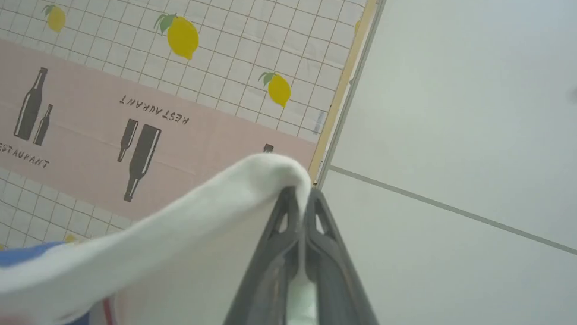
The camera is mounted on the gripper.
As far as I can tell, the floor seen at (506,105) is 82.1 centimeters from the camera.
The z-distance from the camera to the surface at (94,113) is 70.2 centimeters.
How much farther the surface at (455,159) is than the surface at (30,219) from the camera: 12.4 centimeters.
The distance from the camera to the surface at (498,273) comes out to 79.2 centimeters.
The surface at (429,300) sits 79.9 centimeters from the camera.
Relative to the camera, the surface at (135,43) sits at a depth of 70.1 centimeters.
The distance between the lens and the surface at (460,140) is 82.5 centimeters.
